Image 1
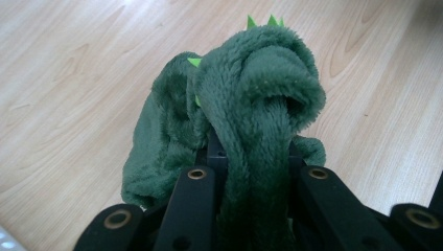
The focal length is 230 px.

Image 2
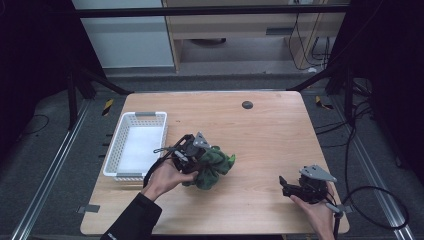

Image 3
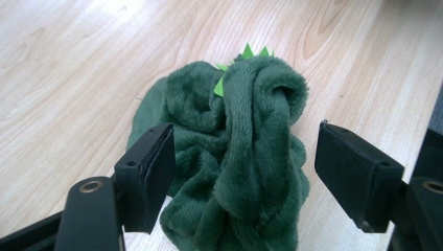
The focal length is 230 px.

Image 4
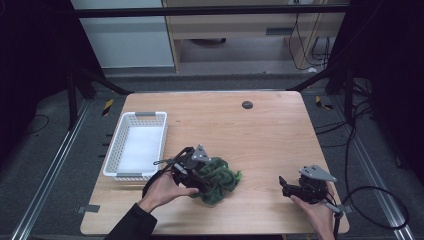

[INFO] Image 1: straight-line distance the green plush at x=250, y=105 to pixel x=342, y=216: 4.0cm
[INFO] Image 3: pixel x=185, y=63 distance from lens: 24.0cm
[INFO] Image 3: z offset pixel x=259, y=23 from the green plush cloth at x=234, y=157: 13.7cm
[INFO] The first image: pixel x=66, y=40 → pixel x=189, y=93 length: 27.8cm
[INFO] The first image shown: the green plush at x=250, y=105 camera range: 7.4cm
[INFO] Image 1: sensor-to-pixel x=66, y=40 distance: 28.5cm
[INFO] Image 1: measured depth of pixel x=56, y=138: 24.7cm
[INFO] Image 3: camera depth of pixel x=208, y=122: 15.7cm
